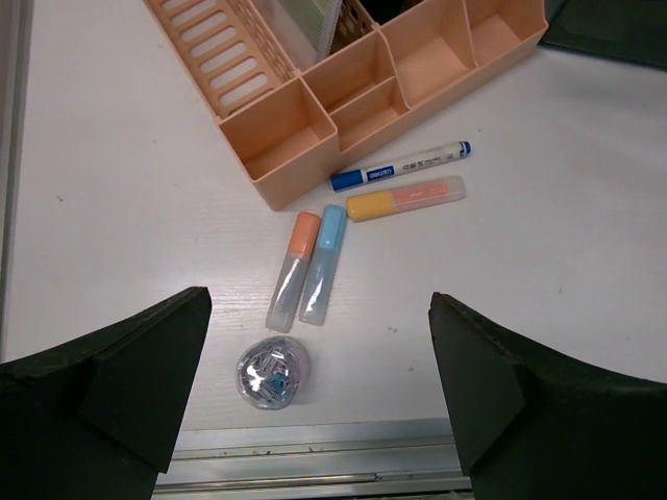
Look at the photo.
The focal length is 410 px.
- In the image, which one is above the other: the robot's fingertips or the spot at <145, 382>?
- In the image, the robot's fingertips are above the spot at <145, 382>.
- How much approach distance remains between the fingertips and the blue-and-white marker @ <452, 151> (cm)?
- The blue-and-white marker @ <452, 151> is 25.5 centimeters ahead.
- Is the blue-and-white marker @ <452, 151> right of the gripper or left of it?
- right
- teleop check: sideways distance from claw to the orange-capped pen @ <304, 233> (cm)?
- 2.3 centimeters left, approximately.
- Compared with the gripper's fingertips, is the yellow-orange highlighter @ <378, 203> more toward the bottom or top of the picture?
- The yellow-orange highlighter @ <378, 203> is closer to the top edge than the gripper's fingertips.
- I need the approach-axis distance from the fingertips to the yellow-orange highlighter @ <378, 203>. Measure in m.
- 0.207 meters more.
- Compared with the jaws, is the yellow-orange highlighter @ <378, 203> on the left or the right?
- Hmm, right.
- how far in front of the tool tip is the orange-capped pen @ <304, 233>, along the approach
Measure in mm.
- 183 millimeters more.
